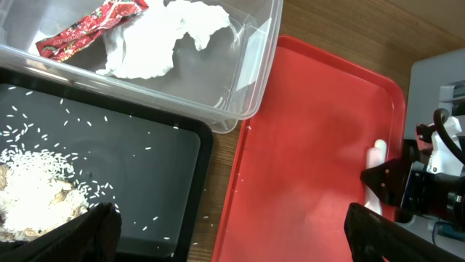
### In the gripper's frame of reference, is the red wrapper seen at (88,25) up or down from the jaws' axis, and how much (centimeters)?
Just 6.3 cm up.

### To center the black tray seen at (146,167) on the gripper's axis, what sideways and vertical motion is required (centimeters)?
The gripper should go 11.0 cm left and 10.1 cm down.

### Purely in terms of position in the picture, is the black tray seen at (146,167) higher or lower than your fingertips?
The black tray seen at (146,167) is higher in the picture.

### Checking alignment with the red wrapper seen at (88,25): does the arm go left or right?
From what I can see, left.

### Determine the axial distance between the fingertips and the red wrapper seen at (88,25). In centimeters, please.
23.2 cm forward.

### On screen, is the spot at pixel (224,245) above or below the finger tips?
The spot at pixel (224,245) appears below the finger tips in the image.

